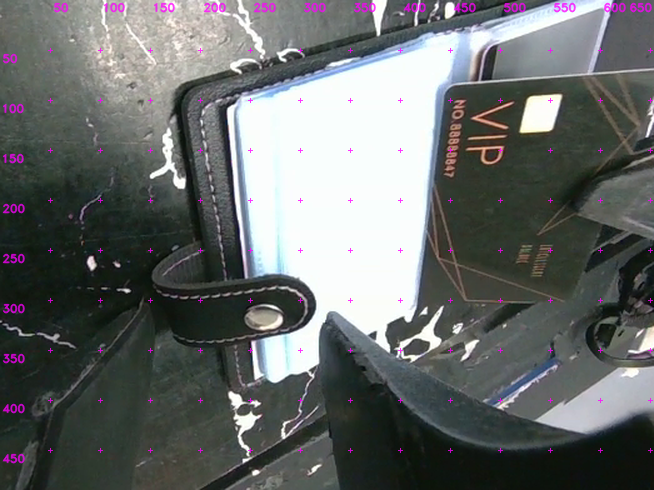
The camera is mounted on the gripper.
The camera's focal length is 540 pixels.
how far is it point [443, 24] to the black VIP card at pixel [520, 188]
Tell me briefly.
roughly 5.4 cm

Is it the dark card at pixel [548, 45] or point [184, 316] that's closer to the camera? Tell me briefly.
I'd say point [184, 316].

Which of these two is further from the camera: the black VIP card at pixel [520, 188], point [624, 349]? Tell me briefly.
Point [624, 349] is further.

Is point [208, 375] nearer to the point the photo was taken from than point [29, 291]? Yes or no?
no

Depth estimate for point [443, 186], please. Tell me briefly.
17.6 cm, roughly.

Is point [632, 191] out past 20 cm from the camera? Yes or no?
no

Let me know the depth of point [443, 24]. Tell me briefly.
It's about 15.8 cm away.

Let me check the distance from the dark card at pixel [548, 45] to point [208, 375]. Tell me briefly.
~14.6 cm

